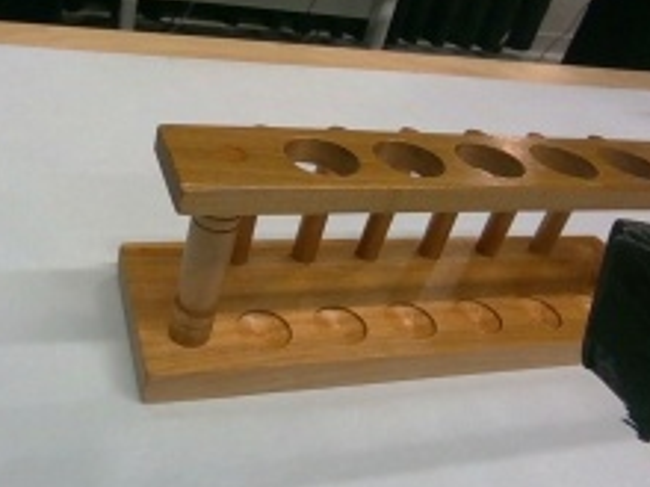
Which is farther from the spot the photo was taken from, the point at x=33, y=98 or the point at x=367, y=258?
[A] the point at x=367, y=258
[B] the point at x=33, y=98
B
Does the camera see the point at x=90, y=90 from a shorter distance than the point at x=571, y=30?
[A] No
[B] Yes
B
Tell me how far into the scene the point at x=483, y=48 sits, measured from the camera.
[A] 73.5 inches
[B] 105.8 inches
B
How far away does the point at x=178, y=332 sit from the point where this was shot?
[A] 19.5 inches
[B] 12.7 inches
[C] 30.0 inches
[D] 8.3 inches
D
depth from camera for the point at x=468, y=237
[A] 12.5 inches
[B] 19.1 inches
[C] 29.1 inches
A
Taking depth into account, what's the distance between the point at x=178, y=332 and the point at x=571, y=30?
[A] 14.6 inches
[B] 118.8 inches
[C] 29.4 inches
[D] 59.1 inches
B
Tell me the distance between the point at x=90, y=90 and the point at x=468, y=237.
[A] 9.1 inches
[B] 15.4 inches
A
